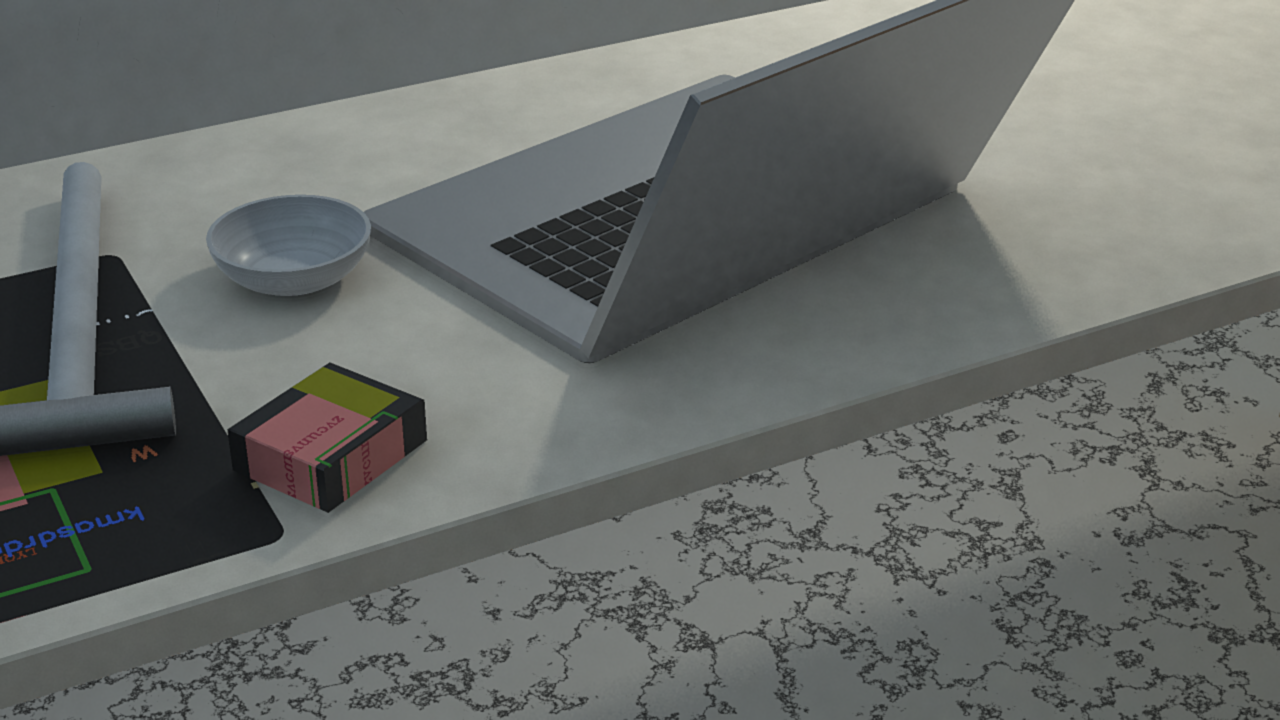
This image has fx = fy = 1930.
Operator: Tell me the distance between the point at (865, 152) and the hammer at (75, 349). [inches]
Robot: ~18.5 in
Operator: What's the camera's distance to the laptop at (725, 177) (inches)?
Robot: ~41.1 in
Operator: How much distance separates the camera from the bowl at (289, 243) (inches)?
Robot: ~48.4 in
